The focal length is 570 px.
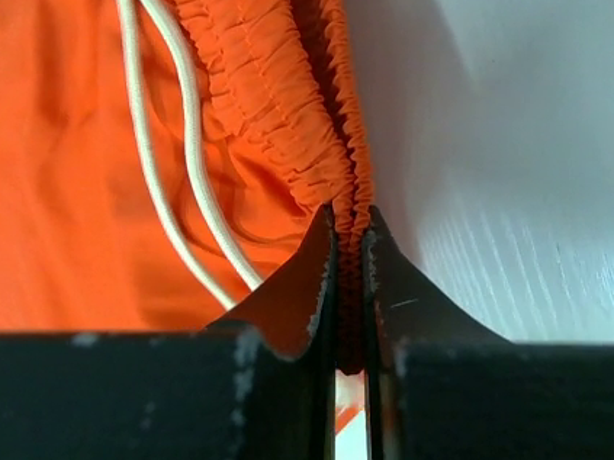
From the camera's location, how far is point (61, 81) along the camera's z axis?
0.219 meters

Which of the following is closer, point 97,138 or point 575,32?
point 575,32

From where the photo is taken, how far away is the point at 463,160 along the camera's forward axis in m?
0.158

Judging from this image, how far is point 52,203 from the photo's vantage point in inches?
9.16

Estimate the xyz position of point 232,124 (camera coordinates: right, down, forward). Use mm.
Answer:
(-24, -36, 180)

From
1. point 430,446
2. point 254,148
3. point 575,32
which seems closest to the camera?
point 430,446

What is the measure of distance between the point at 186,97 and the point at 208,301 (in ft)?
0.253

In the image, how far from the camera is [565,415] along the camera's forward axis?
0.032 meters

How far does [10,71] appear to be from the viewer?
0.226 m

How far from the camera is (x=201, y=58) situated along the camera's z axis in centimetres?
18.3

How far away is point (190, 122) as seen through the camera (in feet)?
0.622

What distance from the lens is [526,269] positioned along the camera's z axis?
6.22 inches

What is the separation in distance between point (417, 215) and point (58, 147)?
15.0 centimetres

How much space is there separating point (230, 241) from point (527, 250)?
0.099m

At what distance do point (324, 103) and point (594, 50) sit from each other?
0.078 metres

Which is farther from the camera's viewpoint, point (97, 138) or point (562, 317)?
point (97, 138)

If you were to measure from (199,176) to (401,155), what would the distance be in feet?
0.238

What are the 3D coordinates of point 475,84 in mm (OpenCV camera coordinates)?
(48, -42, 148)

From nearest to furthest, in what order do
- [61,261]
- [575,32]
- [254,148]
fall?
1. [575,32]
2. [254,148]
3. [61,261]

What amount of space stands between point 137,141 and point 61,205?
0.053 metres

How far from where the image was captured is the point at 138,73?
7.70 inches

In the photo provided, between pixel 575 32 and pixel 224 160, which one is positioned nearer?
pixel 575 32

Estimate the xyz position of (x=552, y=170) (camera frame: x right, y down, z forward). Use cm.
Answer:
(6.8, -1.6, 14.3)
